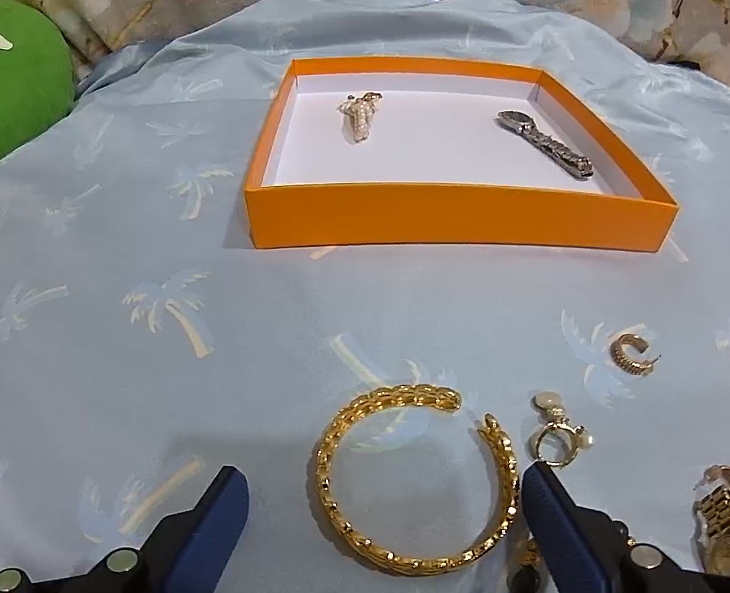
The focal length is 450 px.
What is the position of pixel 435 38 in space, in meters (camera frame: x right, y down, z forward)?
(0.063, -0.248, 0.367)

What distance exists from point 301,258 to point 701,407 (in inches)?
7.02

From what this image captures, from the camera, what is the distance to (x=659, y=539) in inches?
3.91

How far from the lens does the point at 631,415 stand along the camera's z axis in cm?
13.3

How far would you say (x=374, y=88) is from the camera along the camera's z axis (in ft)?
1.091

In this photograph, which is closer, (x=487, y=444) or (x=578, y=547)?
(x=578, y=547)

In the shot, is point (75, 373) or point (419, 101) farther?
point (419, 101)

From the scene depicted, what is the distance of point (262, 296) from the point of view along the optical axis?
0.173 meters

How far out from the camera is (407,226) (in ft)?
0.621

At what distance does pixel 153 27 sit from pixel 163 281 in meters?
0.416

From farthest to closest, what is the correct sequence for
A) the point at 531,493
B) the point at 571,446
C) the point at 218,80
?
the point at 218,80 > the point at 571,446 > the point at 531,493

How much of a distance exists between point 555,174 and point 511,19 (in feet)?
0.742

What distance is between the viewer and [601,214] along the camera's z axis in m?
0.182

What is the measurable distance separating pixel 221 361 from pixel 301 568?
3.06 inches

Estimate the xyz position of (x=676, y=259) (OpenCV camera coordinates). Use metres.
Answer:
(0.169, -0.026, 0.199)

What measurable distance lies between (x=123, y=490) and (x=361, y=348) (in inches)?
3.72

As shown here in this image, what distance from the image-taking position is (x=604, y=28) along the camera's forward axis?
1.304ft

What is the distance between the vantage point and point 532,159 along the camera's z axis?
26.1cm

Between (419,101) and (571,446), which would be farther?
(419,101)

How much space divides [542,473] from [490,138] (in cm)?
24.0

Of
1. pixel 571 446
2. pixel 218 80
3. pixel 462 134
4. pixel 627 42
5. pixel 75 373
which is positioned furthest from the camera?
pixel 627 42

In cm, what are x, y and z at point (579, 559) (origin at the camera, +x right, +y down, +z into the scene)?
(4.2, 5.0, 6.8)

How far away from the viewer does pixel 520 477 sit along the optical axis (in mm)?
119
